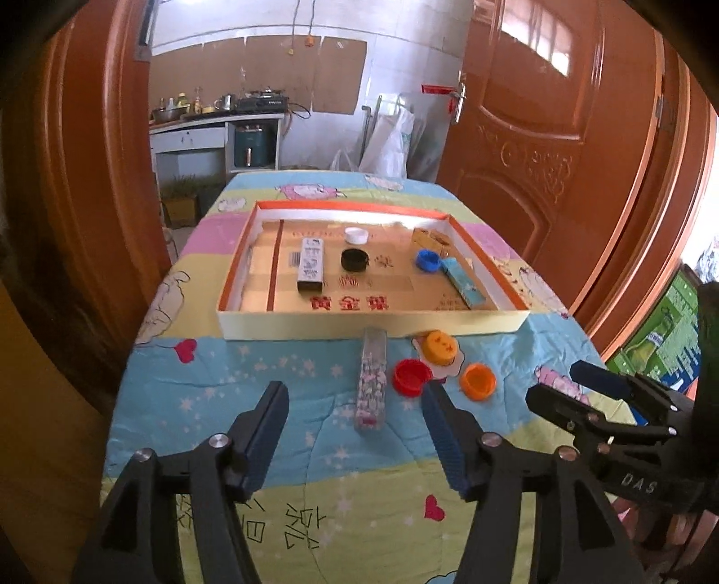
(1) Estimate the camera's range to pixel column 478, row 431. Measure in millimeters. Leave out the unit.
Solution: 80
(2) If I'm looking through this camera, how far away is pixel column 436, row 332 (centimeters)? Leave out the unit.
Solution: 23.7
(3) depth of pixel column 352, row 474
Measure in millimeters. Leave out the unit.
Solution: 153
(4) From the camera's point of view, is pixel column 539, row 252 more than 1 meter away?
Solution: no
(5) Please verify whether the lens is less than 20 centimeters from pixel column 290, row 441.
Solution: yes
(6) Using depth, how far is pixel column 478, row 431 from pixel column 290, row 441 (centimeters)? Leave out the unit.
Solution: 12.5
